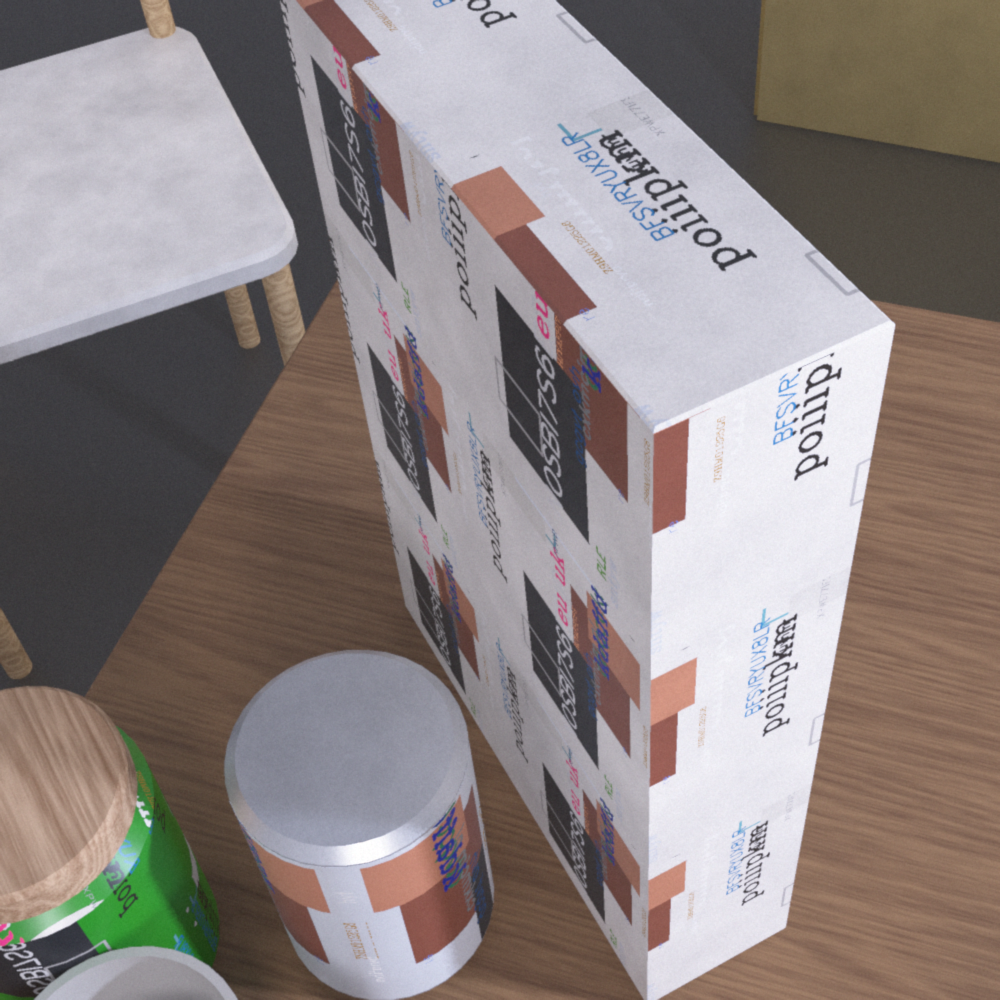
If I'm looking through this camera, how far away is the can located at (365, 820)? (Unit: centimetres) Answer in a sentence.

Along the camera's viewing axis, the can located at (365, 820) is 42.8 centimetres out.

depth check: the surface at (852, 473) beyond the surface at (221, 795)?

no

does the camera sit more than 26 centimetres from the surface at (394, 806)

yes

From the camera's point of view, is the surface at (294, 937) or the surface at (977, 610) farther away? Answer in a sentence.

Of the surface at (977, 610) and the surface at (294, 937), the camera is farther from the surface at (977, 610).

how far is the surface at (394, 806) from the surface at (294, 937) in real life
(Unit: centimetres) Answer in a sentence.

The Euclidean distance from the surface at (294, 937) to the surface at (394, 806) measures 9.0 centimetres.

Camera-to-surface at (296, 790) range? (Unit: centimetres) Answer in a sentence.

The photo places the surface at (296, 790) at a depth of 43.6 centimetres.

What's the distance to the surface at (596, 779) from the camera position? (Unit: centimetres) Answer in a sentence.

The camera sees the surface at (596, 779) at a depth of 43.3 centimetres.

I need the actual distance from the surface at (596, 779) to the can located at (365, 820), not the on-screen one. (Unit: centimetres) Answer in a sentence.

The distance of the surface at (596, 779) from the can located at (365, 820) is about 6.8 centimetres.

